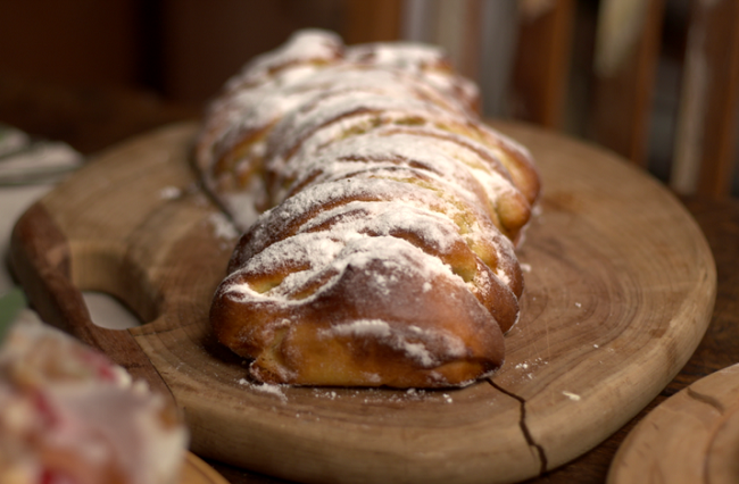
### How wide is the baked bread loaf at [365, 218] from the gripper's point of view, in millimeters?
Maybe 163 mm.

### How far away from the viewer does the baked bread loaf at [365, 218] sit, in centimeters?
The baked bread loaf at [365, 218] sits about 55.2 cm away.

